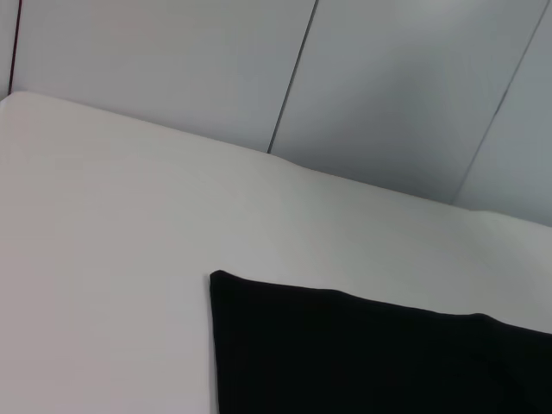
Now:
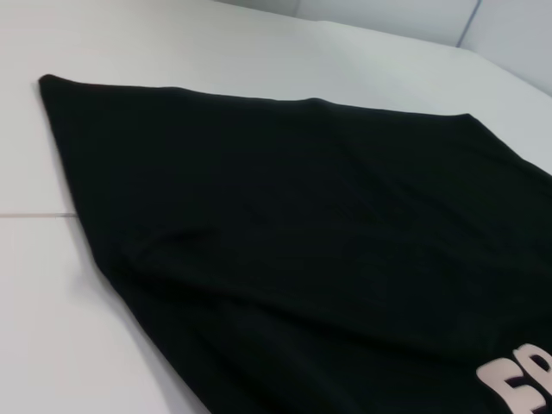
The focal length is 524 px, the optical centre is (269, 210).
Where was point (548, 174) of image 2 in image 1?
out of view
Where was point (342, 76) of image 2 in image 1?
[509, 283]
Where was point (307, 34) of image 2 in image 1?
[467, 227]
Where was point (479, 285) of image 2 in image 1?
out of view
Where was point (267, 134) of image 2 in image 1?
[428, 359]
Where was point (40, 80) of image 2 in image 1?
[211, 275]
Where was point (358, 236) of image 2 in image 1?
out of view
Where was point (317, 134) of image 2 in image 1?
[485, 365]
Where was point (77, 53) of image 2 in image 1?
[246, 244]
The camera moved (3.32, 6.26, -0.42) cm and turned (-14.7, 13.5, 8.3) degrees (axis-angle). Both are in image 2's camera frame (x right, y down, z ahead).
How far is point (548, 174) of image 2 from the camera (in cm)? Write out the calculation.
Match in image 1: out of view, so can't triangulate
Depth ≈ 59.9 cm
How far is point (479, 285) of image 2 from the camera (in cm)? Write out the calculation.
Match in image 1: out of view, so can't triangulate
Depth ≈ 37.6 cm
